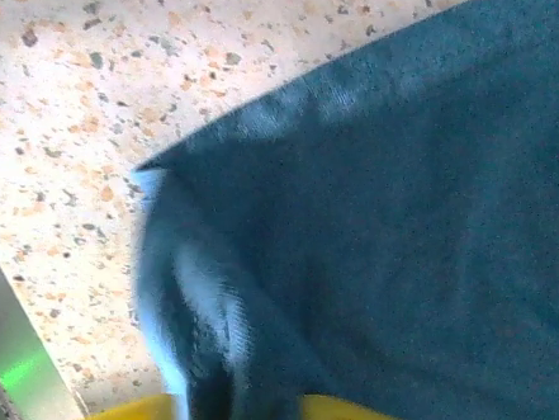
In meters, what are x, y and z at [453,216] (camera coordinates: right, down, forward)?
(0.049, 0.002, 0.146)

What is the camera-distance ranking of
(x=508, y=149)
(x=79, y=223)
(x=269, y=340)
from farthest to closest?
(x=508, y=149) → (x=79, y=223) → (x=269, y=340)

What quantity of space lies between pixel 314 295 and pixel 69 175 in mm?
72

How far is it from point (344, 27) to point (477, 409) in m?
0.124

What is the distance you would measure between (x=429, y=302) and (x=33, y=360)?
4.45 inches

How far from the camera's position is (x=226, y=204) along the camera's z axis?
0.120m

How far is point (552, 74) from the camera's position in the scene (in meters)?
0.144

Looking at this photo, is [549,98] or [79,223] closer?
[79,223]

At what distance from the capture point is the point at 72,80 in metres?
0.118

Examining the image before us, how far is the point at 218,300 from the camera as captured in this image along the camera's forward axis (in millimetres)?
100

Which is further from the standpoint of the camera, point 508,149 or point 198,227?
point 508,149

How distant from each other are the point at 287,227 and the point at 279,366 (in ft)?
0.141

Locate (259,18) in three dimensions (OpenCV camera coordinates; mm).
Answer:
(-5, -49, 129)

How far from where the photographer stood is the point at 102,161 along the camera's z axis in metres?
0.123

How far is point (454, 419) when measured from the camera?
15.7cm

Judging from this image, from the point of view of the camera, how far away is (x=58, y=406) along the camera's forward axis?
128 millimetres

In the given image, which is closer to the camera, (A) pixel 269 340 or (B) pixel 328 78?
(A) pixel 269 340

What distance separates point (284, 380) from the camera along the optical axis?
3.66 inches

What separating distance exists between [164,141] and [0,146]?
4.0 centimetres

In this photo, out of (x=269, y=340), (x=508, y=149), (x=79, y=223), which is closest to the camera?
(x=269, y=340)

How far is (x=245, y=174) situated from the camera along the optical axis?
0.122m

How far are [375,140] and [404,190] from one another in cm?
1.7

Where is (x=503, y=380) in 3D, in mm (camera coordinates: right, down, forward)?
(71, 54, 160)
